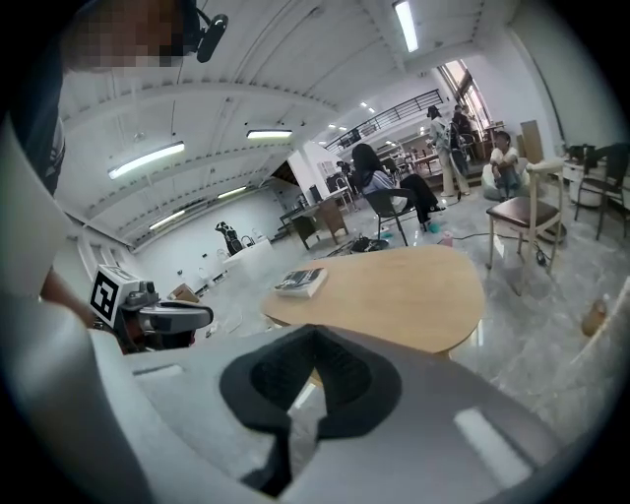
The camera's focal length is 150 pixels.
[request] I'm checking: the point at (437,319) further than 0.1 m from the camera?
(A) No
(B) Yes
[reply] B
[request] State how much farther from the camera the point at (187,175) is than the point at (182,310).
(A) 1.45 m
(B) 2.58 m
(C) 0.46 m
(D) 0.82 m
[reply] B
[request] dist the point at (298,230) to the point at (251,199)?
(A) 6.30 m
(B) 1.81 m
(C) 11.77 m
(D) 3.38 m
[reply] D
